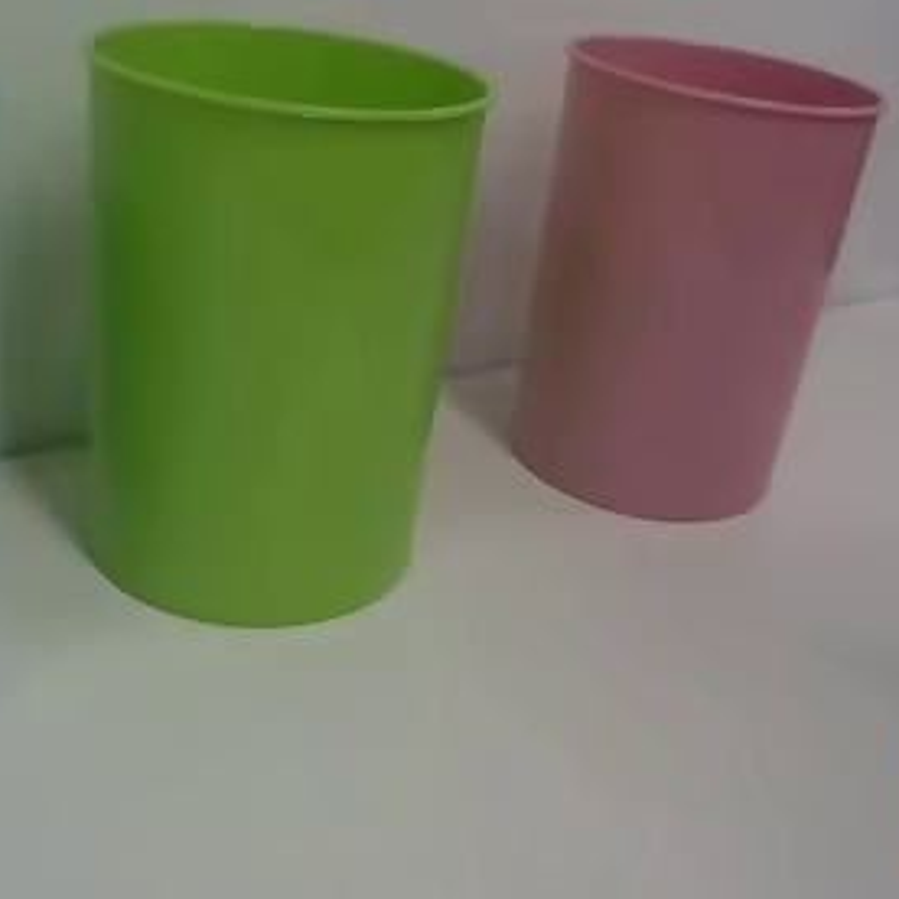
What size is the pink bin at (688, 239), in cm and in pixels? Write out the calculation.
Physical size ≈ 25.7 cm
Edge pixels: (654, 514), (731, 48)
Apparent size = √((731 − 654)² + (514 − 48)²) = 472 px
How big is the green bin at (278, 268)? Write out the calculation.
Physical size ≈ 25.6 cm
Edge pixels: (289, 30), (289, 620)
Apparent size = 620 − 30 = 590 px
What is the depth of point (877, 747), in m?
0.495
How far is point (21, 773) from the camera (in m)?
0.427
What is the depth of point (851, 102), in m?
0.649
